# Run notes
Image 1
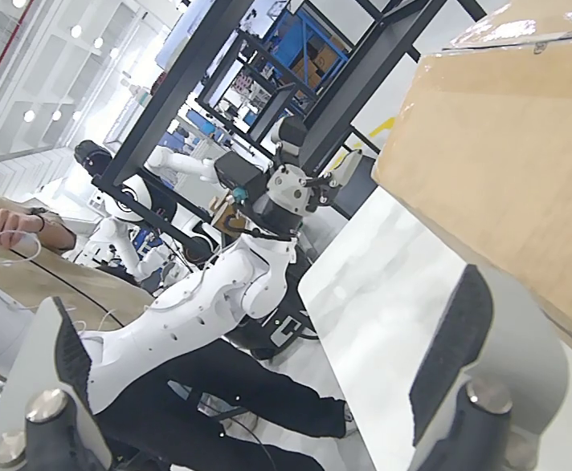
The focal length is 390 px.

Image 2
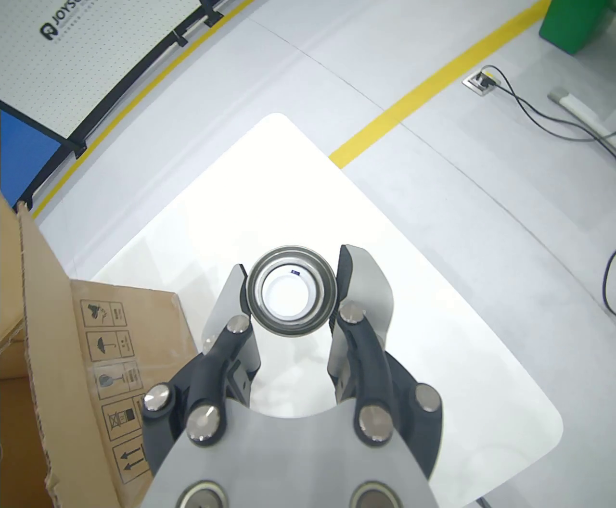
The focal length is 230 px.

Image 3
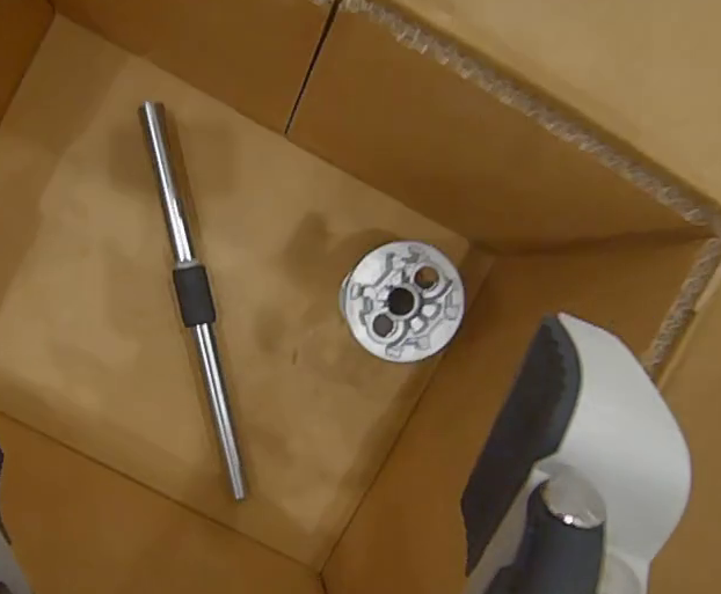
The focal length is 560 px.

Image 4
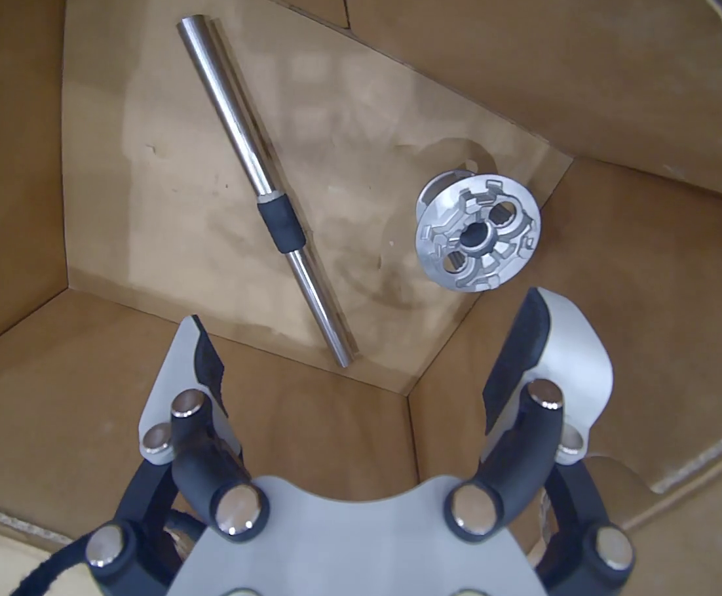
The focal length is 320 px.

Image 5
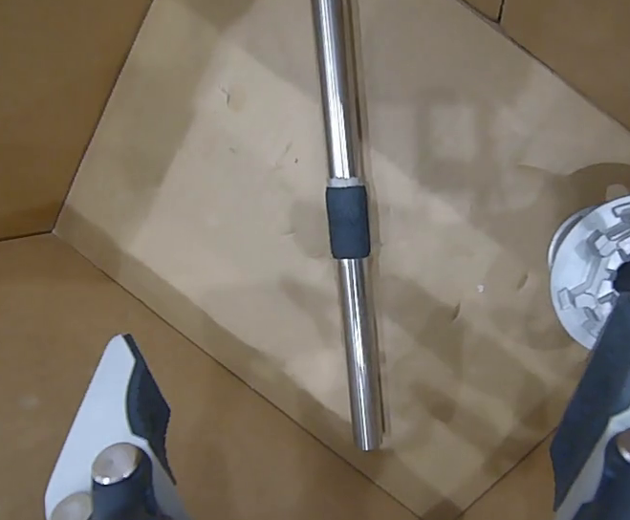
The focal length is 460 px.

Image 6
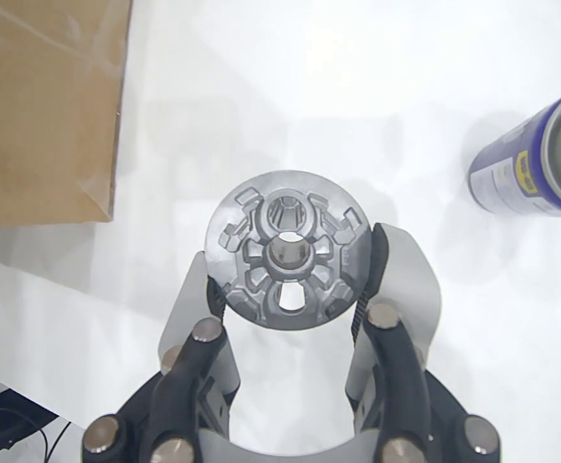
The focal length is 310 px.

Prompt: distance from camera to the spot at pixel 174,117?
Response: 24.1 cm, roughly.

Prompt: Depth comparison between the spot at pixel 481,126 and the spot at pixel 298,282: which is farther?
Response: The spot at pixel 481,126 is deeper.

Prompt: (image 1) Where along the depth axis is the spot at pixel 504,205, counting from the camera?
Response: Roughly 20.4 cm from the viewpoint.

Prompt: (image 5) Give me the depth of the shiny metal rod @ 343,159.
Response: It's roughly 20.8 cm from the lens.

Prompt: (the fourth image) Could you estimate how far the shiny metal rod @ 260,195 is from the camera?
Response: The depth is 18.0 cm.

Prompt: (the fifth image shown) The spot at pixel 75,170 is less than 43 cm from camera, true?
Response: Yes

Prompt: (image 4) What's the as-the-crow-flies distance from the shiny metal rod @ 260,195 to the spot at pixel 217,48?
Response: About 7.7 cm.

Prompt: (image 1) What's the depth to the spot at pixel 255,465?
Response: Estimated at 89.5 cm.

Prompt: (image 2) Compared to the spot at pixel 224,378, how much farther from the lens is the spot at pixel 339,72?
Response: I'd say 109.0 cm.

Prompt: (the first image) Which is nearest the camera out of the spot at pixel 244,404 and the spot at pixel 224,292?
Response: The spot at pixel 224,292, by the look of it.

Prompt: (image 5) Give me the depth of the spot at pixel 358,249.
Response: Roughly 21.1 cm from the viewpoint.

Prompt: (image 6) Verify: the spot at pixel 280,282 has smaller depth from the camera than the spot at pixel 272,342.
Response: Yes

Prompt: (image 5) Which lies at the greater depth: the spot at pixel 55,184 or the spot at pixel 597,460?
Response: The spot at pixel 55,184, it's more distant.

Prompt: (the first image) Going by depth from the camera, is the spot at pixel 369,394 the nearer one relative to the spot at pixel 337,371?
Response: Yes

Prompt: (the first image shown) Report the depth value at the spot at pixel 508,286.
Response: About 8.9 cm from the camera.

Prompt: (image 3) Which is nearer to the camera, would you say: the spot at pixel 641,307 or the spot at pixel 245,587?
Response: Should be the spot at pixel 641,307.

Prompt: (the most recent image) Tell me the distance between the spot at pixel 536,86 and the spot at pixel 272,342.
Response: Around 23.6 cm.

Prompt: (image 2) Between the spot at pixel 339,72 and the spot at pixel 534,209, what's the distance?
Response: They're about 109.9 cm apart.

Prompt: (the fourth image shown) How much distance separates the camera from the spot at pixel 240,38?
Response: 14.9 cm from the camera.

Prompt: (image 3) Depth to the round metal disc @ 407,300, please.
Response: Estimated at 27.9 cm.

